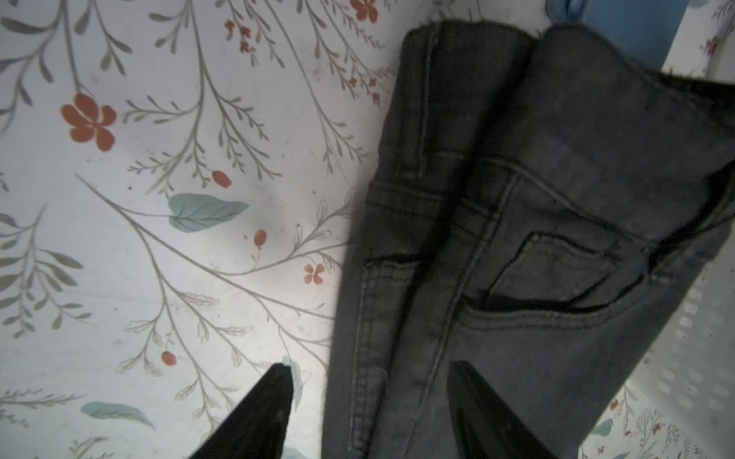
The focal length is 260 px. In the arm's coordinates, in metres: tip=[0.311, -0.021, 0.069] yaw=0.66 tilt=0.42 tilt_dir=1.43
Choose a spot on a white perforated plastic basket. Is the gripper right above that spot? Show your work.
White perforated plastic basket: at (670, 381)
Spot straight below the gripper: (340, 313)
Offset right in the image ≈ 0.248 m
Offset up in the image ≈ -0.076 m
Image right, in the arm's axes = (cos(yaw), sin(yaw)) = (cos(0.66), sin(0.66)) = (0.790, 0.613)
Image up, in the arm's axes = (-sin(yaw), cos(yaw)) = (-0.613, 0.790)
Move = offset right × image right + offset up × image up = 0.248 × (0.790, 0.613) + (-0.076) × (-0.613, 0.790) = (0.243, 0.092) m
Target = tip + move = (0.311, -0.021) + (0.243, 0.092) = (0.554, 0.071) m
Distance to move = √(0.243² + 0.092²) = 0.260 m
Lined up (within 0.02 m)? 0.260 ≥ 0.02, so no
